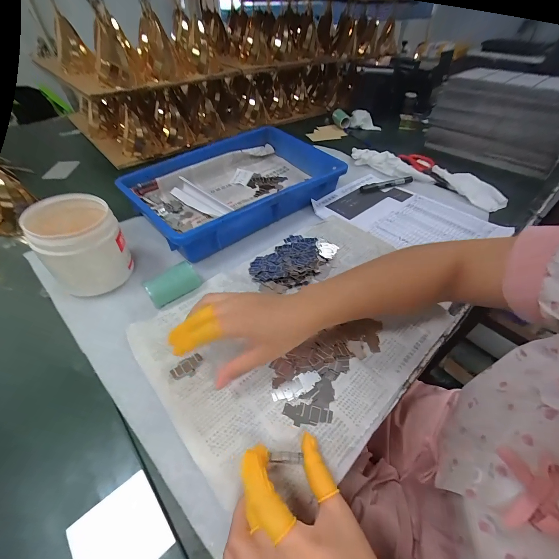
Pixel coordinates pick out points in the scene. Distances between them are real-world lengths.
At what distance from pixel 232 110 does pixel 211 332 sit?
37.88 inches

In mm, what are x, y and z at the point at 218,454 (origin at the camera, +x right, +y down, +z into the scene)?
(-57, 162, 248)

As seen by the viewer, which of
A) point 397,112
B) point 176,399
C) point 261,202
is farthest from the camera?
point 397,112

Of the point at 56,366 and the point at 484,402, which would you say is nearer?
the point at 484,402

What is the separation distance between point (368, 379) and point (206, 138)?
2.304ft

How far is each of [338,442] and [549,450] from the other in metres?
0.15

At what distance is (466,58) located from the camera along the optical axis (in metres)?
1.75

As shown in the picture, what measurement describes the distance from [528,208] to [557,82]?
28.5cm

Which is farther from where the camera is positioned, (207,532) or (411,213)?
(411,213)

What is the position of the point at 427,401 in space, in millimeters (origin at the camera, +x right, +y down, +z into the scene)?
(228, 188, 410)

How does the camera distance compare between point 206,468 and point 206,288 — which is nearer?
point 206,468

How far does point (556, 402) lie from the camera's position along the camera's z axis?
0.602ft

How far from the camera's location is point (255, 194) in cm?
54.1

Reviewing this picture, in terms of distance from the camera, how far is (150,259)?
420 mm

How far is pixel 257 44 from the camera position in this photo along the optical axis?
68.2 cm

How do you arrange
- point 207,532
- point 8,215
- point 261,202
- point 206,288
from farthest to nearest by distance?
point 8,215 → point 261,202 → point 206,288 → point 207,532

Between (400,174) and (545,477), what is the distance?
55.5cm

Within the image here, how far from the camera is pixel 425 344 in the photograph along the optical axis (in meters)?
0.32

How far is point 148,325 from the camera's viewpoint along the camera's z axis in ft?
1.11

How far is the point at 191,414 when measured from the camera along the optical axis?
10.67 inches

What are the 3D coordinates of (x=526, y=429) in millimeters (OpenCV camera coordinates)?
(180, 109, 195)

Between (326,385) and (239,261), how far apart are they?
0.22 m

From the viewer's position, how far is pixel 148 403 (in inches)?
10.93
